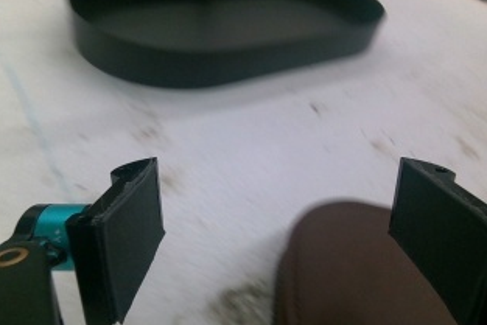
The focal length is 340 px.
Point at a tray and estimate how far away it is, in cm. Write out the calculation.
Pixel: (220, 31)
Edge pixels: (75, 38), (372, 38)
Size in pixels = 372 - 75 = 297 px
Real size ≈ 24.8 cm
Depth = focal length · real size / size in pixels = 340 · 24.8 / 297 = 28.4 cm
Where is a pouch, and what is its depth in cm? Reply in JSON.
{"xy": [377, 299], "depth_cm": 13.2}
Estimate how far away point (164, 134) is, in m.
0.20
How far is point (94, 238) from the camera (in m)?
0.07
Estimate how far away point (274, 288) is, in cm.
14.6
